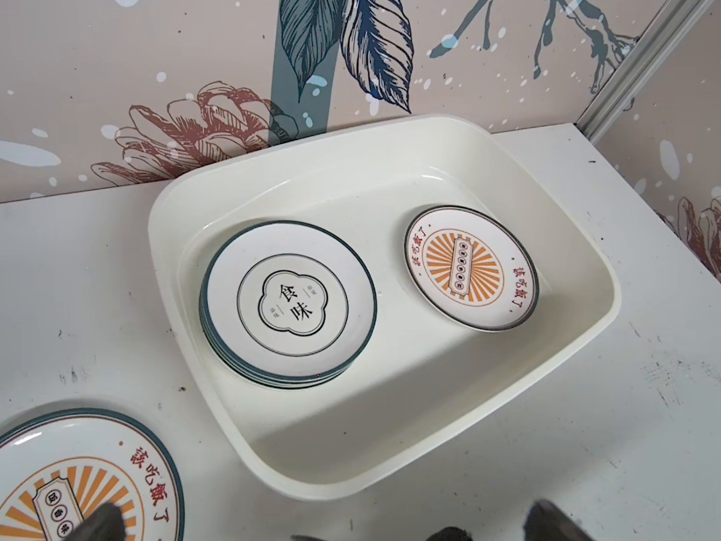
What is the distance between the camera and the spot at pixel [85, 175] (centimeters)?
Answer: 48.8 cm
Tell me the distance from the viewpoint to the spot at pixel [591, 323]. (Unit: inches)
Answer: 18.8 in
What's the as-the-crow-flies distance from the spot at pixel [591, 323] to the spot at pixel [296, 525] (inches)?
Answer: 13.8 in
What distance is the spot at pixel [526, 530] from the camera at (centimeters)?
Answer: 9.9 cm
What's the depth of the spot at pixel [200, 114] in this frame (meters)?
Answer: 0.505 m
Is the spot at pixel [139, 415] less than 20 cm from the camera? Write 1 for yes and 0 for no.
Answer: 0
